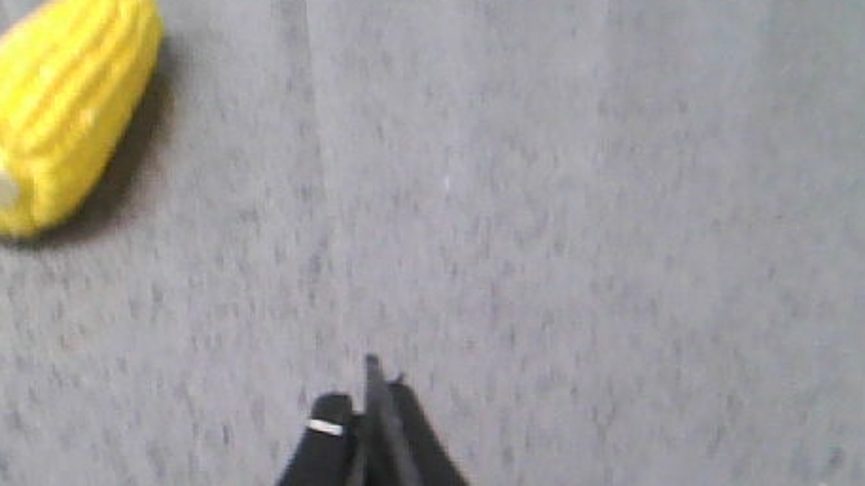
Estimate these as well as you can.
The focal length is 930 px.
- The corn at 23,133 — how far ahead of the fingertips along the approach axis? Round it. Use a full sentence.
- In the gripper's forward direction, the gap from the tips to the corn at 23,133 measures 7 inches.
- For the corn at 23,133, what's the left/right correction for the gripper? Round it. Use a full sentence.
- Laterally, the corn at 23,133 lies away from the gripper tips by 4 inches to the left.
